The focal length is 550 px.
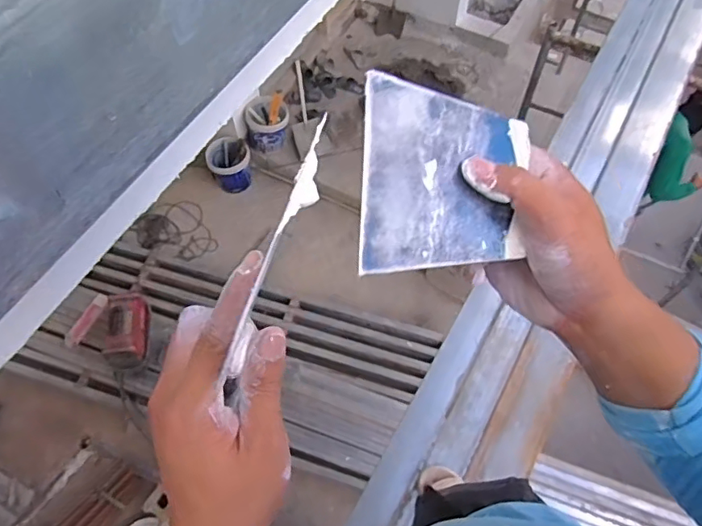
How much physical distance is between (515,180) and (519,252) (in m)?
0.044

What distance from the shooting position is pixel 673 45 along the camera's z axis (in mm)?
2324

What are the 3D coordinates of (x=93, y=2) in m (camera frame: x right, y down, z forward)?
(-0.111, -0.112, 0.236)

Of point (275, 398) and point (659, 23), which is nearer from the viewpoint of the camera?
point (275, 398)

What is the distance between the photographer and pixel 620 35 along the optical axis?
7.997ft

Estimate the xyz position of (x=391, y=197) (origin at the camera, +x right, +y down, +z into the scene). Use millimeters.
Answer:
(22, -35, 295)

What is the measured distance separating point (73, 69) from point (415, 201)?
17.5 centimetres

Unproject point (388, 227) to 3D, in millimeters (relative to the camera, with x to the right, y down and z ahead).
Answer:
(20, -19, 292)

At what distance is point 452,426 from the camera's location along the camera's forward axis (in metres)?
1.537

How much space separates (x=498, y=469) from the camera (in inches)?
58.73

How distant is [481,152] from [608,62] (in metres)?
2.326

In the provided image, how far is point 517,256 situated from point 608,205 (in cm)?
179.4

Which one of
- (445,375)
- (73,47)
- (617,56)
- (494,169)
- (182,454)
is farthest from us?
(617,56)

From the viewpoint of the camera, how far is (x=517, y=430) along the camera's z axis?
1.533m

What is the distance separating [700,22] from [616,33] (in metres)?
0.322

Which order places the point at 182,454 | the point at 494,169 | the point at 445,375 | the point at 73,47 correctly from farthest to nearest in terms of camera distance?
1. the point at 445,375
2. the point at 494,169
3. the point at 182,454
4. the point at 73,47

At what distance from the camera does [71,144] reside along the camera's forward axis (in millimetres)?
260

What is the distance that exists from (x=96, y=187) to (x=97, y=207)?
0.039 feet

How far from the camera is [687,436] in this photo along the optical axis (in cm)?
33.8

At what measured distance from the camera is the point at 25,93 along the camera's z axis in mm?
227

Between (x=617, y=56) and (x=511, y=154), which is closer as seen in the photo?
(x=511, y=154)

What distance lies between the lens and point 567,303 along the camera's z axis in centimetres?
31.5
